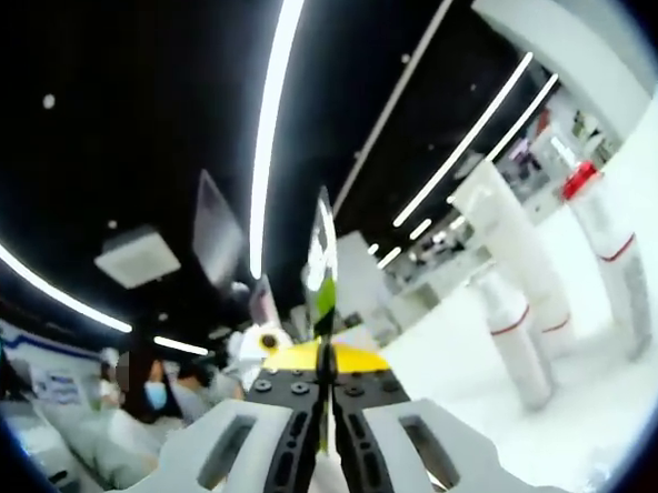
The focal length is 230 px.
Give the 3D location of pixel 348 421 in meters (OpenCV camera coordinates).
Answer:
(0.006, 0.052, 0.056)

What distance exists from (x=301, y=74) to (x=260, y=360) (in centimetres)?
240.9

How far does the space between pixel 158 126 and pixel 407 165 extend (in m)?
3.888

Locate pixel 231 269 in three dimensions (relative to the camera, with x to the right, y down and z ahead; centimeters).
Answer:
(-40.4, 9.6, 92.2)

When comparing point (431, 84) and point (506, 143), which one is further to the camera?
point (506, 143)

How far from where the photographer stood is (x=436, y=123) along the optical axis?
3222 millimetres

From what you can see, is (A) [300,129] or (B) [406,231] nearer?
(A) [300,129]

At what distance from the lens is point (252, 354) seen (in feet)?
0.846

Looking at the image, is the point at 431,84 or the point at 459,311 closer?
the point at 459,311

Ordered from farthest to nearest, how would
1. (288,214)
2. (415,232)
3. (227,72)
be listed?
(415,232)
(288,214)
(227,72)

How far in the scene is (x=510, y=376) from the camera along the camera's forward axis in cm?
10.7

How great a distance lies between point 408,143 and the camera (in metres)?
3.433

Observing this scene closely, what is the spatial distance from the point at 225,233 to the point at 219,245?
11.5cm

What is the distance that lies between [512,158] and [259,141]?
460.6 centimetres

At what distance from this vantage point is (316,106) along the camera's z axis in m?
2.268

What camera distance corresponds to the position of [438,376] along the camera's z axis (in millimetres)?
272

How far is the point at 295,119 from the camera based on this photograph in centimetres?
231.7

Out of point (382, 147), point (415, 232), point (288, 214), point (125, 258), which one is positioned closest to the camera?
point (125, 258)

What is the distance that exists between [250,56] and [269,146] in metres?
0.911

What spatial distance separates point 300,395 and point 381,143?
3.580m

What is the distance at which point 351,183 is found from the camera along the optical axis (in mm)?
3619

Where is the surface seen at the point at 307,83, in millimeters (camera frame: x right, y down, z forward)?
(-217, -1635, 1962)

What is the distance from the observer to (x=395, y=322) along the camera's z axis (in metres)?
3.377
